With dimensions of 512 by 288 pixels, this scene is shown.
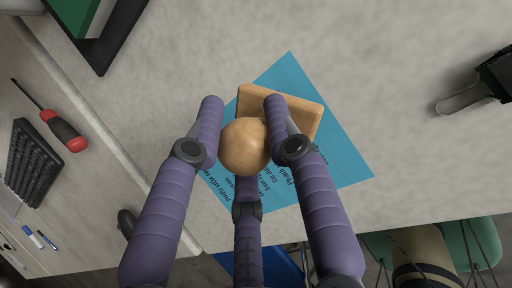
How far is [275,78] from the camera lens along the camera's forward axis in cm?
21.3

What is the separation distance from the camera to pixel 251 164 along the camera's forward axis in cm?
10.6

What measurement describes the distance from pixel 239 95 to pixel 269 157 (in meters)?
0.064

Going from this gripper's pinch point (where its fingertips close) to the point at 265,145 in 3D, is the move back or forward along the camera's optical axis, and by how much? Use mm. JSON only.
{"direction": "back", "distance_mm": 23}

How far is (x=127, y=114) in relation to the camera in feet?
1.089

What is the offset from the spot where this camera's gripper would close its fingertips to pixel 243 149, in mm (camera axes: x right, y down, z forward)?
(1, 11, -26)

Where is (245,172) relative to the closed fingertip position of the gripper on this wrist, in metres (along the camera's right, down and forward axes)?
(0.001, 0.023, -0.019)

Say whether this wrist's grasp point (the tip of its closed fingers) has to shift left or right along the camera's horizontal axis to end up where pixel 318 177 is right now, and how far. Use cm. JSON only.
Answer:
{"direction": "right", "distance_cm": 2.8}

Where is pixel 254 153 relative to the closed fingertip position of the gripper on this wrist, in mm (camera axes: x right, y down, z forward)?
(6, 13, -26)

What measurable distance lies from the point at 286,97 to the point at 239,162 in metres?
0.065

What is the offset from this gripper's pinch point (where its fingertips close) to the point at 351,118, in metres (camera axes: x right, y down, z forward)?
(0.095, -0.015, 0.070)

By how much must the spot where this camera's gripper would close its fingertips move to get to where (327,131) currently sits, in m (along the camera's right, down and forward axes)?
(0.078, -0.004, 0.085)

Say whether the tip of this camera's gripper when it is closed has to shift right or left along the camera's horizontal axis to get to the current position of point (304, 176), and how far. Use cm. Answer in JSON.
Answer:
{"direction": "right", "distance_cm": 2.4}

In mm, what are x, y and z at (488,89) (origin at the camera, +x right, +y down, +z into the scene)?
(165, -39, 153)

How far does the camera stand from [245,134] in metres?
0.104

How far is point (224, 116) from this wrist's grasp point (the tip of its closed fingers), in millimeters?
134

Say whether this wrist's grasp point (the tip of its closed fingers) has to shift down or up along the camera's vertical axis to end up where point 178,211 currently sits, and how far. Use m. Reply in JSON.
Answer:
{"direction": "down", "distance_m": 0.030}

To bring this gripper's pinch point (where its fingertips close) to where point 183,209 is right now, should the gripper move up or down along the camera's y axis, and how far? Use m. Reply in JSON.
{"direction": "down", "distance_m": 0.031}

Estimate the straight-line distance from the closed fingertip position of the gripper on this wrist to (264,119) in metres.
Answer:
0.013
